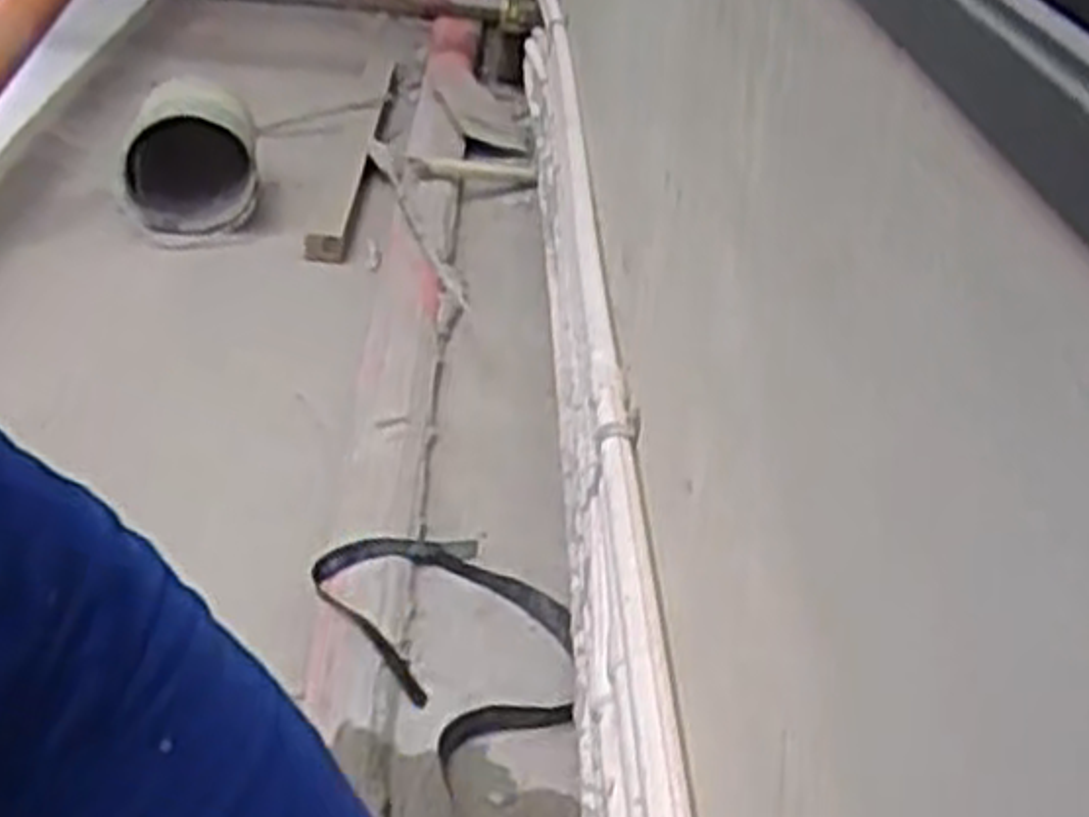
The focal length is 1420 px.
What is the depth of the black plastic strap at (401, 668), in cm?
123.9
